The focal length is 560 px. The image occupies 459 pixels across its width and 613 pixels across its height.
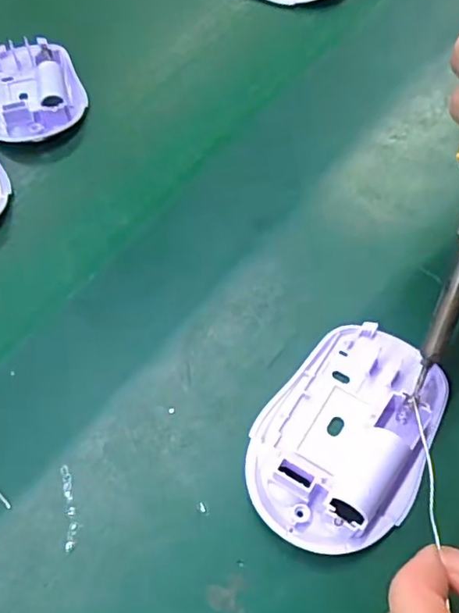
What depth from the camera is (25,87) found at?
1.132 ft

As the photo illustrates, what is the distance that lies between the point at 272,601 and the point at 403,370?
106 mm

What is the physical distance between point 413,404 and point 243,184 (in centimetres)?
14.4

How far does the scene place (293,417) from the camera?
22.3cm

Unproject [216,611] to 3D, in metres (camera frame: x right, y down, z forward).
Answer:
(-0.004, 0.106, 0.185)

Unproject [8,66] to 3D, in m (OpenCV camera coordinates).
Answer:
(-0.136, -0.146, 0.352)

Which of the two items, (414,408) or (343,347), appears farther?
(343,347)

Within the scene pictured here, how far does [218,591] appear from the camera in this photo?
0.189 meters

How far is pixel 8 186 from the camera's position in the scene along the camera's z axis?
0.300 m

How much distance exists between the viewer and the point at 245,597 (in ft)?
0.619

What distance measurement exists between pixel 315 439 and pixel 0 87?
0.282 metres

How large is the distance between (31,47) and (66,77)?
0.049 metres

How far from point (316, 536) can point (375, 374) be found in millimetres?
72

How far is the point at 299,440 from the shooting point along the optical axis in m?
0.218

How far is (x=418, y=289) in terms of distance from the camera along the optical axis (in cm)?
26.1

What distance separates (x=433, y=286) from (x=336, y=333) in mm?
54

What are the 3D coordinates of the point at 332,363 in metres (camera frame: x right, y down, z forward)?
(0.043, 0.025, 0.237)

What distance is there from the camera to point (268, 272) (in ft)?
0.880

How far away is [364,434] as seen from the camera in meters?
0.219
